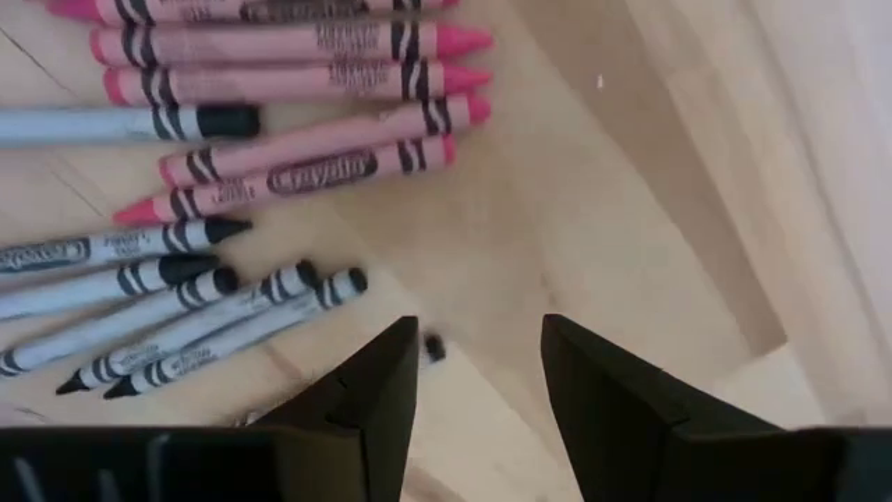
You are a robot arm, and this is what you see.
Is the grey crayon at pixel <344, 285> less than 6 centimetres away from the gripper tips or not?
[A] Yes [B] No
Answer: [A]
